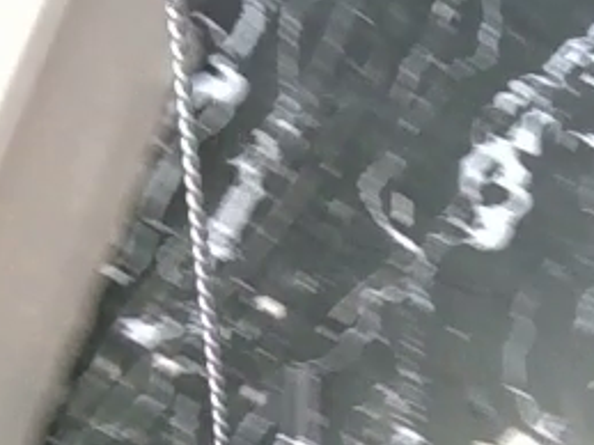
Question: how far is it the point at 434,228 to the point at 269,83
Report lengths in centimetres. Leave out the unit.
Answer: 9.7

Question: What is the distance between the camera and the point at 544,407? Report lengths in centimetres. Leave out the unit.
Answer: 36.0

Question: Report the point-to-point distance between the point at 159,368 and the point at 544,407. Report lengths in centimetres. Leave out the unit.
Answer: 15.4

Question: At what distance from the camera does the point at 530,67 appear? Report lengths in centimetres. Leave out the unit.
Answer: 40.2

Question: i need the depth for the point at 386,157
Report lengths in centimetres. Leave out the unit.
Answer: 40.7

